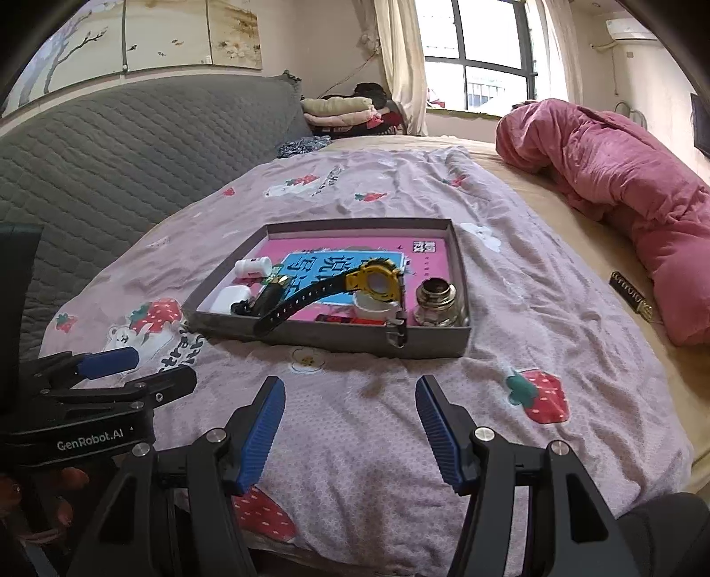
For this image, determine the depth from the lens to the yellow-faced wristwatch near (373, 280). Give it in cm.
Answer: 25.8
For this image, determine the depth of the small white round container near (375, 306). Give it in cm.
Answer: 26.3
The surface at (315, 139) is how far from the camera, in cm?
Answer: 145.4
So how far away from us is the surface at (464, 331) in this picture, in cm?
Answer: 19.8
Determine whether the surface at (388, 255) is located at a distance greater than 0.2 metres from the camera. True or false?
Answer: true
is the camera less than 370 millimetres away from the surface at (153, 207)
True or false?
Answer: false
